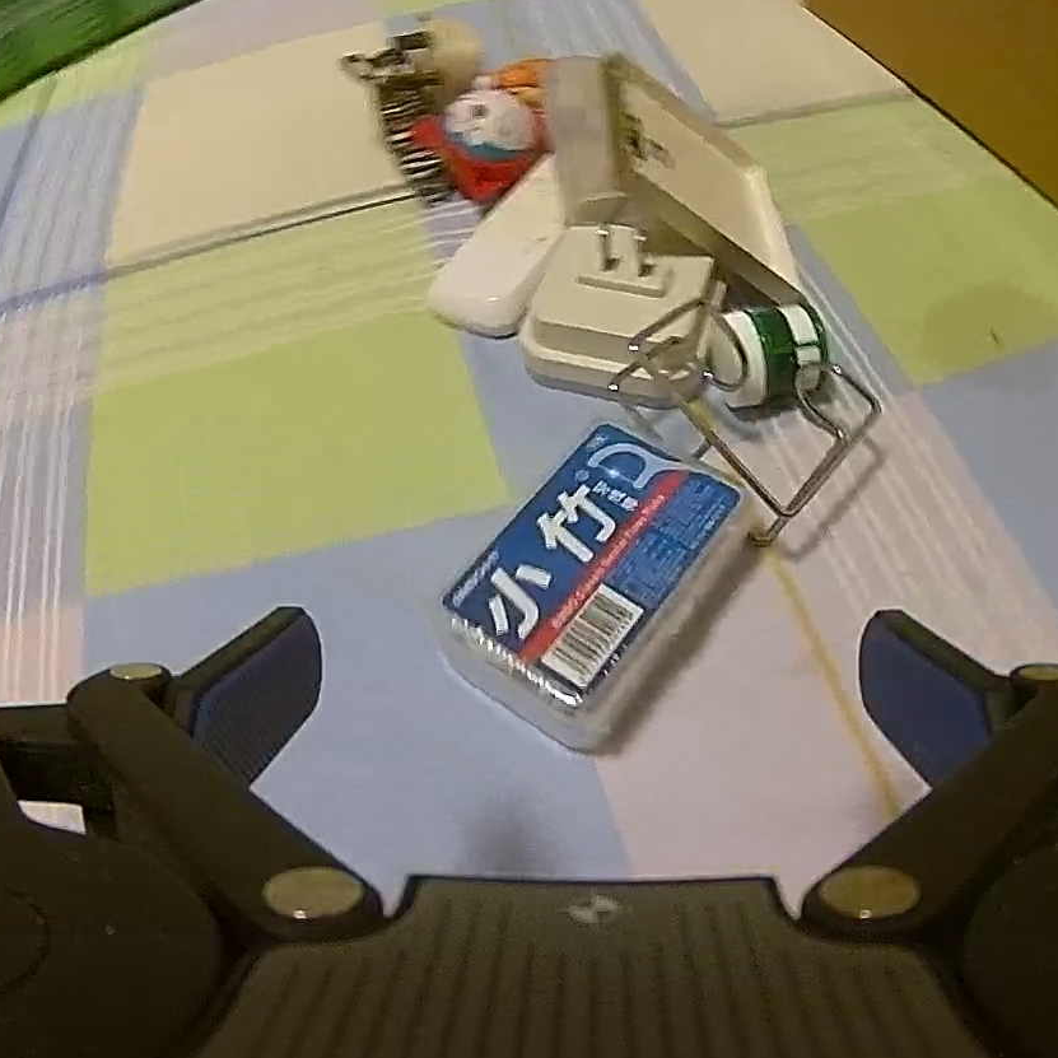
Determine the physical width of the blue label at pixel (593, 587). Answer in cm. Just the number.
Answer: 4.7
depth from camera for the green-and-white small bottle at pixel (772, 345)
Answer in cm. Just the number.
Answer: 30.1
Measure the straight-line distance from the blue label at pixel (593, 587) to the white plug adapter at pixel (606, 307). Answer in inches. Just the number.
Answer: 4.3
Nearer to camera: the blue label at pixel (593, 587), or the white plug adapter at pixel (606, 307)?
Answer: blue label
